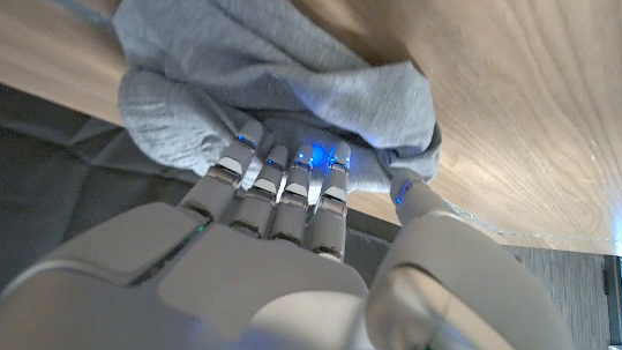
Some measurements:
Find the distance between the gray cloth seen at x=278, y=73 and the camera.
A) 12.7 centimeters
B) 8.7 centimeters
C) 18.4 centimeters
A) 12.7 centimeters
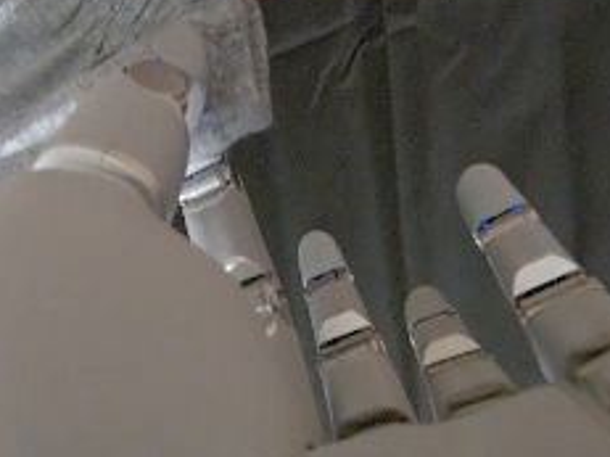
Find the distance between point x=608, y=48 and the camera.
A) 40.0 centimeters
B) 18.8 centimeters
A) 40.0 centimeters
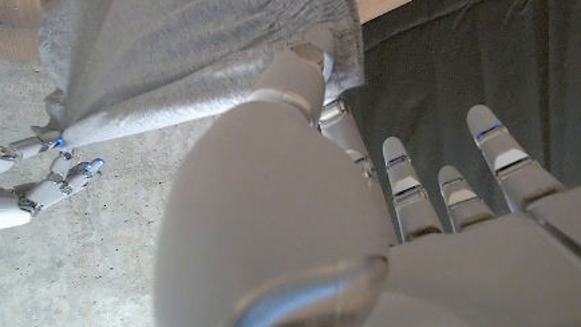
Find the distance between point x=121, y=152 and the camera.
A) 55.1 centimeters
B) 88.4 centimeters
B) 88.4 centimeters
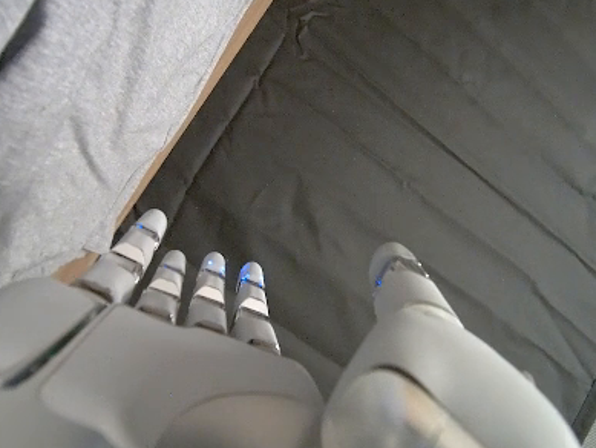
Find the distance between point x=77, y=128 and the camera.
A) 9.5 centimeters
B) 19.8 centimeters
B) 19.8 centimeters
